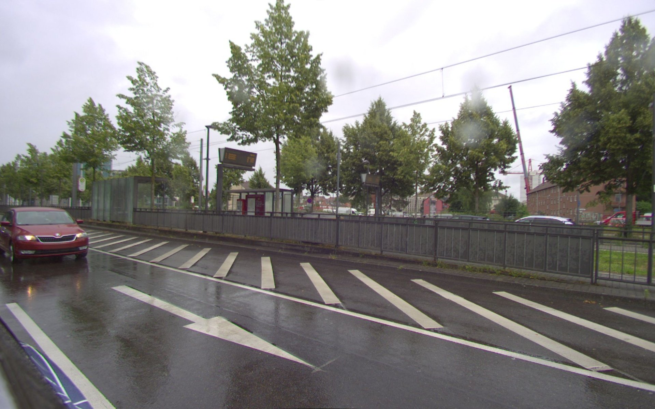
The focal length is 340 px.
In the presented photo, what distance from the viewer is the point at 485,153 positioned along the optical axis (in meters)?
28.8

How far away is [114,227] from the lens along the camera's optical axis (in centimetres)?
2016

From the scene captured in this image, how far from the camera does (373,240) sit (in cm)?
883

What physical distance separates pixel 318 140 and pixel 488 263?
37084 mm

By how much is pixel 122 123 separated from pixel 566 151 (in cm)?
3158

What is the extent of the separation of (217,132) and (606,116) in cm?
2385

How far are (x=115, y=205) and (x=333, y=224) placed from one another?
1681cm

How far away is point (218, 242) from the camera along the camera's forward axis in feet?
42.5

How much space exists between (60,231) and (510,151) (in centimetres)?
3176

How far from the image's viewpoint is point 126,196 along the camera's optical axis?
1990cm

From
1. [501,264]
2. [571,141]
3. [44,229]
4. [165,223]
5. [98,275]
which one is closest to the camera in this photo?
[501,264]

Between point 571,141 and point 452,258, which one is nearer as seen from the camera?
point 452,258

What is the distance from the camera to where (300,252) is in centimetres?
1015

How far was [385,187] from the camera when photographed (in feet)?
123

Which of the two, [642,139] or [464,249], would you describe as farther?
[642,139]

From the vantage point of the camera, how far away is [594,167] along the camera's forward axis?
2419 centimetres

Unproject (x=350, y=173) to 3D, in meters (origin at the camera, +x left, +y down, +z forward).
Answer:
(-2.94, -3.00, 35.17)

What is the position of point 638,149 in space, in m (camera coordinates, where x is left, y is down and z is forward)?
(-21.44, -3.56, 23.06)

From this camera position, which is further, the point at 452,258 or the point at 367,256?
the point at 367,256

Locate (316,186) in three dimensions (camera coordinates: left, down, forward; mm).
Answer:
(688, -1986, 41952)

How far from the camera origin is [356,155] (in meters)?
33.8

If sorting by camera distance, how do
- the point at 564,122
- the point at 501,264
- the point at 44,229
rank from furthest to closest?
the point at 564,122
the point at 44,229
the point at 501,264

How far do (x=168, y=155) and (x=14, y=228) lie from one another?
9.46 meters
